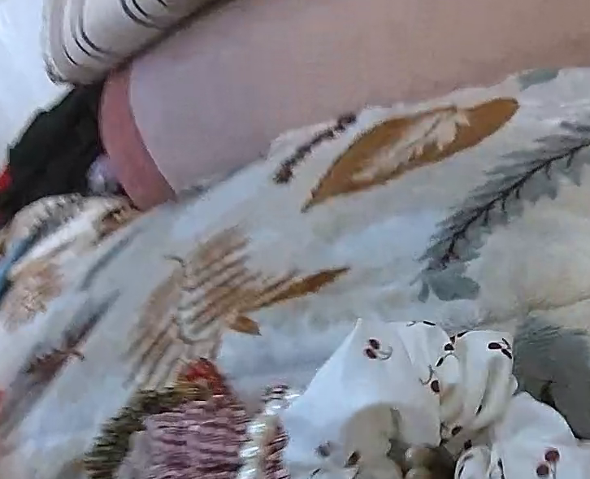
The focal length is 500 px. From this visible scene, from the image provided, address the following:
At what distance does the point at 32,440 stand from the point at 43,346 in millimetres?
143

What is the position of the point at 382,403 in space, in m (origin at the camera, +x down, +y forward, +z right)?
(0.036, 0.105, 0.019)

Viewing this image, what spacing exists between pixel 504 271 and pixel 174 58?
0.47 m

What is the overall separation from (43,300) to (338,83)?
392 millimetres

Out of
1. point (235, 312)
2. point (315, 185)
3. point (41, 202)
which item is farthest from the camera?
point (41, 202)

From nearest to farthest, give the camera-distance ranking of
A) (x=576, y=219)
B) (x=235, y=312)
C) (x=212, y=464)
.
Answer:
1. (x=212, y=464)
2. (x=576, y=219)
3. (x=235, y=312)

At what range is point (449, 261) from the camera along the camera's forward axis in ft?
0.71

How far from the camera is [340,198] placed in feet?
1.02

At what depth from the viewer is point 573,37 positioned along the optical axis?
1.280 ft

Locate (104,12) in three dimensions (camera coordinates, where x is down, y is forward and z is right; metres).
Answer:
(-0.263, 0.492, -0.222)

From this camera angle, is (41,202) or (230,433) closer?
(230,433)

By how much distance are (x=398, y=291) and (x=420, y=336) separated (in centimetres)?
9.2

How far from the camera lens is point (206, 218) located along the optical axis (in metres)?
0.42

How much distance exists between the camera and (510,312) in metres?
0.17

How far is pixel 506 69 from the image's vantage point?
0.42 metres

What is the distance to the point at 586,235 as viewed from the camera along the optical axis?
0.19 meters

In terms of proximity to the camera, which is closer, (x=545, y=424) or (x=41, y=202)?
(x=545, y=424)

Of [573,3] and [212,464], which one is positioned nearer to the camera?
[212,464]

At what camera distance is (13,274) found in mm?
637

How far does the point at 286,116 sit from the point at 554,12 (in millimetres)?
281

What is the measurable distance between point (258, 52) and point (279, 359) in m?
0.38

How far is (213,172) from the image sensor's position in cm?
57.1

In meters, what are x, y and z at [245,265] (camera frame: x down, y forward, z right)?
(0.015, 0.307, -0.030)
